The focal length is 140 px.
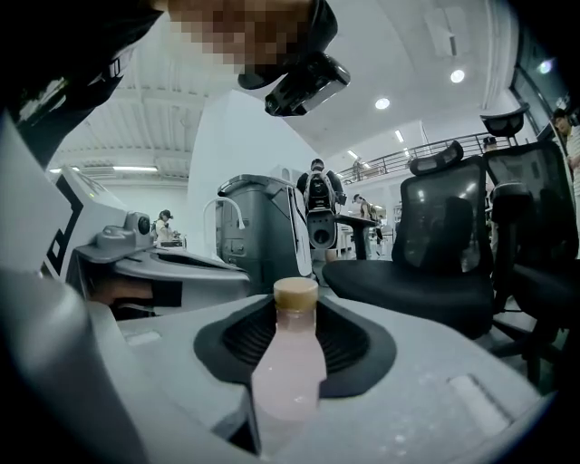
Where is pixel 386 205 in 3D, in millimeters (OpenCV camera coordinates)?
(3465, -891, 4423)

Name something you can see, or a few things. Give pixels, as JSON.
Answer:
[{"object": "pale pink bottle", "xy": [287, 372]}, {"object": "tan cap", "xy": [295, 291]}]

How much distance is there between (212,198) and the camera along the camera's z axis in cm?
111.4

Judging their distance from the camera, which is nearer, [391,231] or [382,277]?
[382,277]

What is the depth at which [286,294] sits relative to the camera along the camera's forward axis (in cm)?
9.7

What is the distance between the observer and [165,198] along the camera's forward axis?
325.7cm

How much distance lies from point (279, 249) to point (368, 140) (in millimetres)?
7251

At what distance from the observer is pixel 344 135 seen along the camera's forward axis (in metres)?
5.57

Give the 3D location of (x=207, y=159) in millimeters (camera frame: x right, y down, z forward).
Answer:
(-782, -644, 1075)

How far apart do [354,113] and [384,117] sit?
1222 mm

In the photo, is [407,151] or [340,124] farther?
[340,124]

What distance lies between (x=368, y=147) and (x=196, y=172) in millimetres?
7748

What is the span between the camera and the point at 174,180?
10.796 feet

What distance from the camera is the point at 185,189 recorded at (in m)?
3.60

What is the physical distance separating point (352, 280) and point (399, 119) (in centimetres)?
695.1

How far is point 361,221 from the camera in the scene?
0.60 meters

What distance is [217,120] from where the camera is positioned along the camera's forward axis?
1100 millimetres

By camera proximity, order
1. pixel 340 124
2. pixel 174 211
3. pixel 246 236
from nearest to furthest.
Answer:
1. pixel 246 236
2. pixel 174 211
3. pixel 340 124
